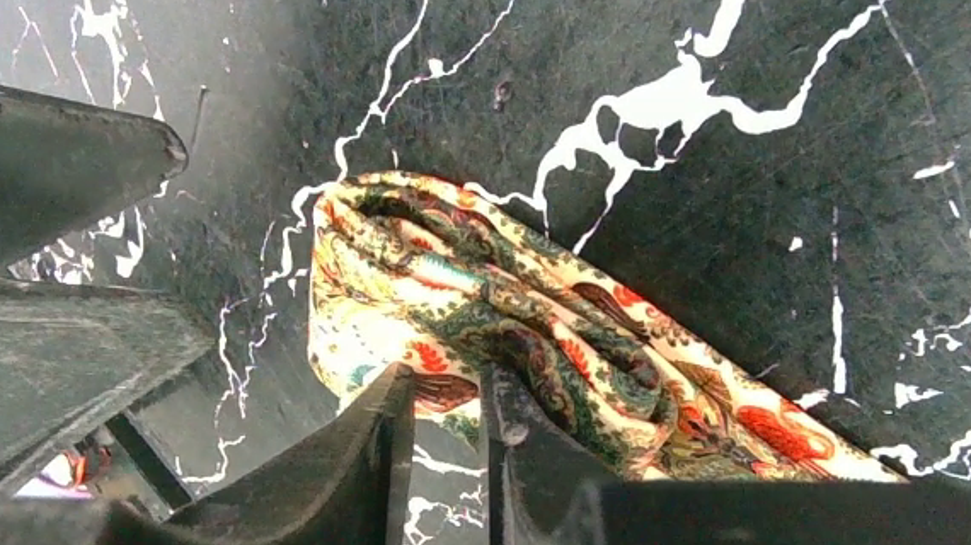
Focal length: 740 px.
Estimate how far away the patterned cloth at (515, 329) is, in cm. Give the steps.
Actual size ≈ 10.3 cm
Opposite edges: (312, 263), (838, 436)
Size in pixels = √((838 - 312)² + (436 - 263)²) = 554 px
Depth = focal length × actual size / size in pixels = 740 × 10.3 / 554 = 13.8 cm
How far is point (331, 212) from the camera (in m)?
0.148
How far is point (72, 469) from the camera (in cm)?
33.8
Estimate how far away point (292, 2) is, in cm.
16.1
